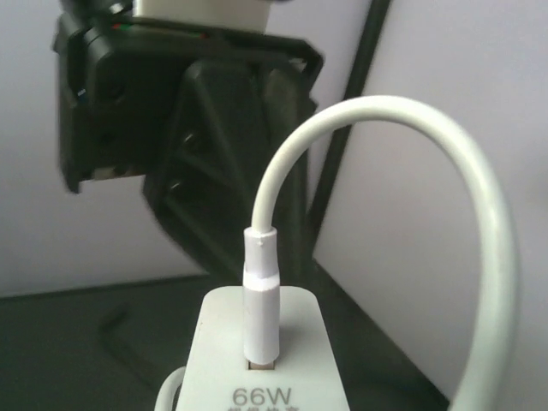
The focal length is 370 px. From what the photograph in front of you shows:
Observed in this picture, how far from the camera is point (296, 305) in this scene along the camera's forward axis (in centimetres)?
10.3

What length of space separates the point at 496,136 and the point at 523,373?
13.00 inches

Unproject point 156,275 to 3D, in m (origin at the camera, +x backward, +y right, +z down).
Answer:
(-0.751, -0.243, 0.144)

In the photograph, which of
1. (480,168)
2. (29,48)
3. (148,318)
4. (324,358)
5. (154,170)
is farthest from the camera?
(148,318)

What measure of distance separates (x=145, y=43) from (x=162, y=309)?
59.9 centimetres

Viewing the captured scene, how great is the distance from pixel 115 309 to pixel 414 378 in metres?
0.515

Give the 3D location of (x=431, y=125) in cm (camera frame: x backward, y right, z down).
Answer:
(-6.7, 2.8, -1.4)

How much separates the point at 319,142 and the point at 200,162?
0.706 meters

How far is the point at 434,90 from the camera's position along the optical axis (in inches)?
24.69

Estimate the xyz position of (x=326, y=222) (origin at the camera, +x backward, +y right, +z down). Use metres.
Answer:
(-0.875, 0.122, 0.039)

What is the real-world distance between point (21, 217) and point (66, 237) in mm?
78

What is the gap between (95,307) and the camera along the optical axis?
60.2cm

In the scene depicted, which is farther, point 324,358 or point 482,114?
point 482,114

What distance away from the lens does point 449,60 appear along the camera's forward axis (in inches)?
23.77

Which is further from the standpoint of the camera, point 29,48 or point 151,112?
point 29,48

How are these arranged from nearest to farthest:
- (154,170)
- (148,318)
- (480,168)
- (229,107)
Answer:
(480,168) < (229,107) < (154,170) < (148,318)

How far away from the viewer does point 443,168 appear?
2.030 feet

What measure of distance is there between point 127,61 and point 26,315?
60.6 cm

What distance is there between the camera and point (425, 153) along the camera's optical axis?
0.645 metres

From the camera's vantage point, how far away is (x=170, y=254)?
2.445 ft

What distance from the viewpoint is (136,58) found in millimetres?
104

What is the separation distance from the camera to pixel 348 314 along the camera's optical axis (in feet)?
2.436

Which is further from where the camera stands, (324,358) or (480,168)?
(324,358)
